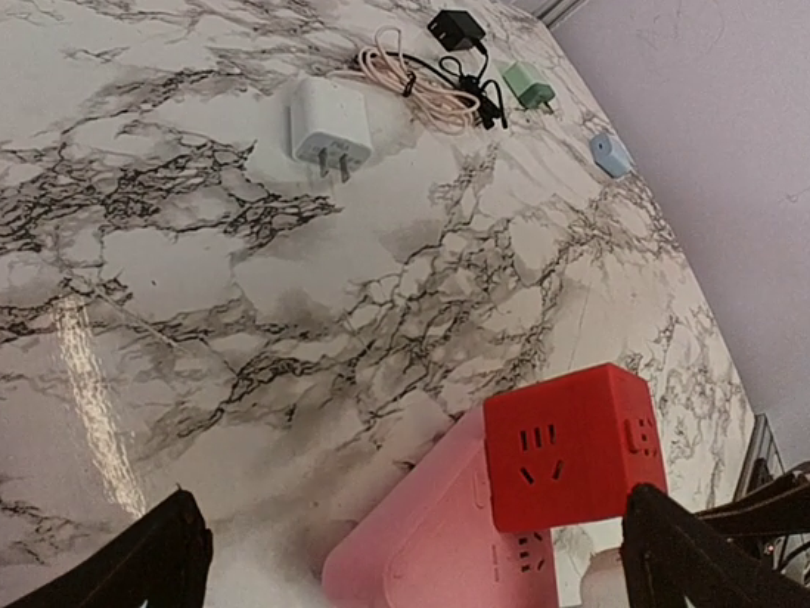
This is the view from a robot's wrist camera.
> Of the red cube socket or the white square socket adapter near (329, 112), which one would someone be wrong to call the one on the right in this photo?
The white square socket adapter.
> Which half, top or bottom, does the red cube socket occupy after the frame is given a three-quarter turn clockwise?
Top.
> Sorting objects by depth in ascending order, with depth measured from the camera, which comes last, the red cube socket or the black adapter near (453, 28)?
The black adapter.
> If the white square socket adapter near (329, 112) were pulled directly toward the black adapter near (453, 28), would it move to the left or right in the image?
Right.
> If the two were slid sideways, each keeping its distance from the camera, until they overlapped in the picture, which of the white square socket adapter near (329, 112) or the red cube socket would be partly hidden?
The white square socket adapter.
